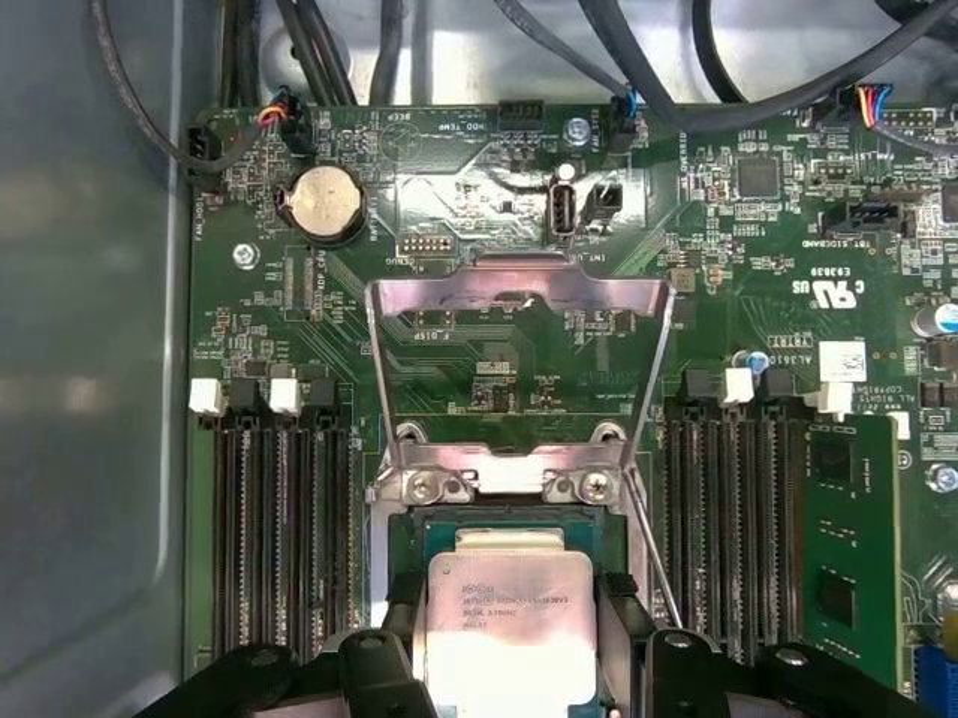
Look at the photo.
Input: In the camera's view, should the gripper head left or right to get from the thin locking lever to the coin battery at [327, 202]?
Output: Left.
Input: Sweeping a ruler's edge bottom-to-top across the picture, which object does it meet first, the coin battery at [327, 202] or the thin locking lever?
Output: The thin locking lever.
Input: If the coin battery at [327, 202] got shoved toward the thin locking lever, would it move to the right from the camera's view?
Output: Yes.
